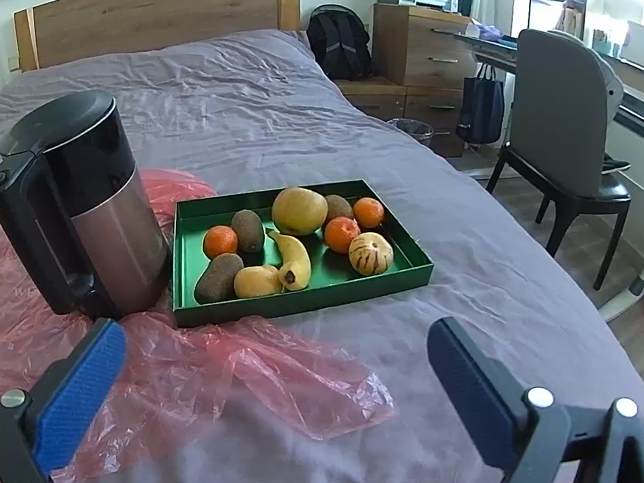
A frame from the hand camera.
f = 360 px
Give your best guess for how wide the striped yellow melon is. Measure in m.
I'd estimate 0.052 metres.
How much distance separates the camera from the kiwi near (217, 283)? Measure in m.
0.377 metres from the camera.
Estimate the camera's range to the green tray. Measure in m.
0.373 metres, roughly.
How far do you reckon the striped yellow melon near (370, 251) is from the green tray near (340, 283)? Measure in m.
Straight line: 0.058 metres.
